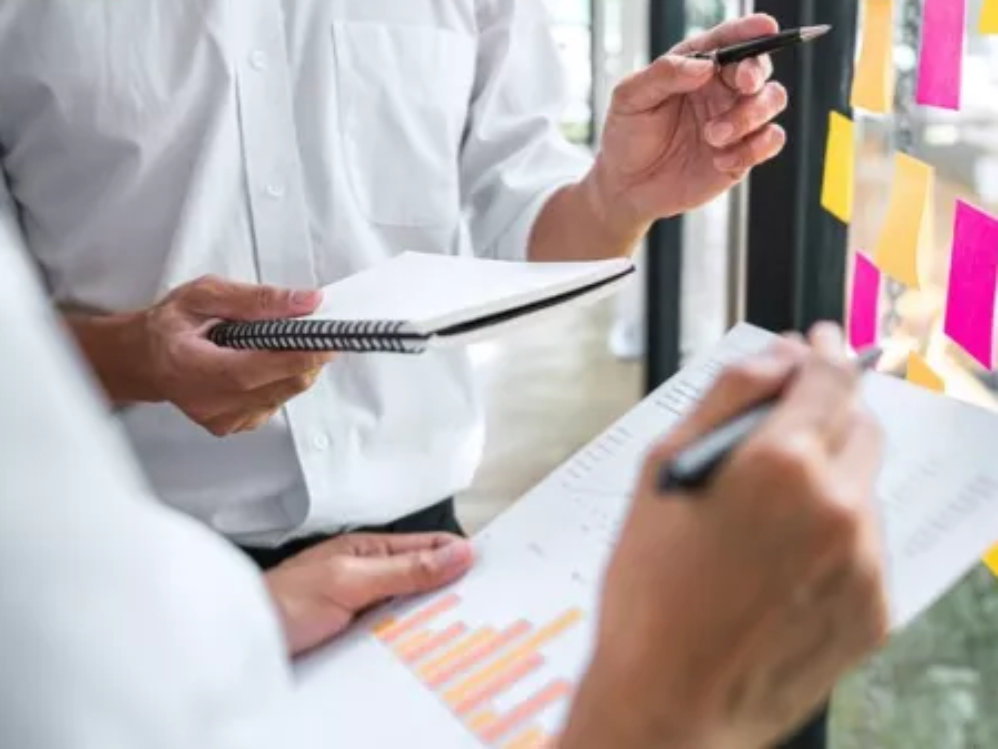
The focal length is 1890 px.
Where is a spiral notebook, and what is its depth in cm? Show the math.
Position in the image: (430, 305)
Opposite edges: (212, 336), (630, 274)
Apparent size = sqrt((630 - 212)^2 + (336 - 274)^2) = 423 px
Physical size: about 17.8 cm
Depth = focal length * physical size / apparent size = 1890 * 17.8 / 423 = 79.5 cm
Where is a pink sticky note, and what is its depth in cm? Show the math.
Position in the image: (974, 281)
Opposite edges: (972, 354), (974, 207)
Apparent size = sqrt((974 - 972)^2 + (354 - 207)^2) = 147 px
Physical size: about 7.5 cm
Depth = focal length * physical size / apparent size = 1890 * 7.5 / 147 = 96.4 cm
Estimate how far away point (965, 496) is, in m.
0.680
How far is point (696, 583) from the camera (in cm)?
55.2
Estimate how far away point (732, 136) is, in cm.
95.6
